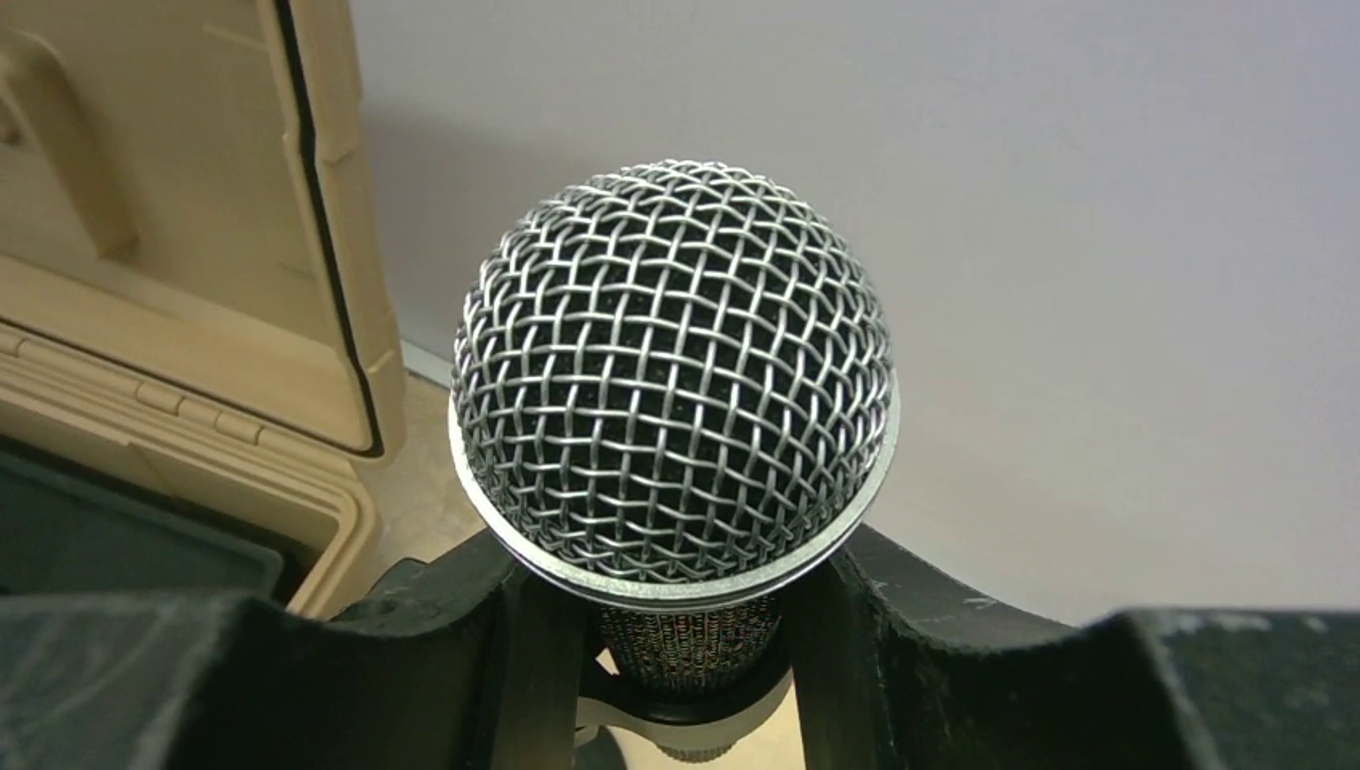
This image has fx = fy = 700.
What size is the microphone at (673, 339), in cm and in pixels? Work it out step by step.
Actual size ≈ 5.5 cm
Endpoints: (673, 161), (673, 607)
Apparent size = 607 − 161 = 446 px
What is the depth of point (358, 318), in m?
0.24
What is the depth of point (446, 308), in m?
0.50
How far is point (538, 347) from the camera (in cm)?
7.9
